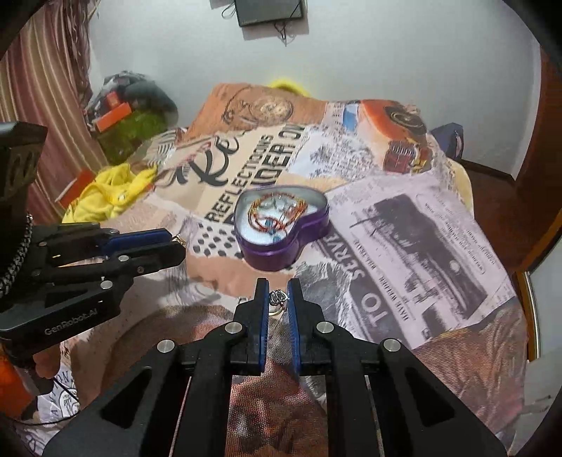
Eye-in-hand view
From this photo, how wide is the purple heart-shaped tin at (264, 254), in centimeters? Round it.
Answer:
9 cm
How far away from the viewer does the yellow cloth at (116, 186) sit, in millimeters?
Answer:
537 mm
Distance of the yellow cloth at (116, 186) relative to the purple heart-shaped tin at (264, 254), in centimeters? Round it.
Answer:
62 cm
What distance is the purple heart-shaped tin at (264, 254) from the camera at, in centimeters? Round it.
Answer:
19 cm
